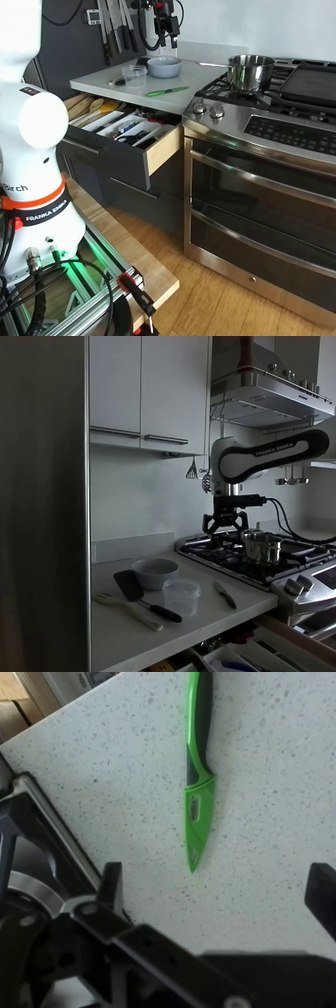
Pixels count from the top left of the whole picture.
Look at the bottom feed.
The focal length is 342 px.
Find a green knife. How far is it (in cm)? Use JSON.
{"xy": [201, 718], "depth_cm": 28.9}
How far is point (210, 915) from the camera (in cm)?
38.5
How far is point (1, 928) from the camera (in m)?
0.105
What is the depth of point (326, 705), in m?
0.282
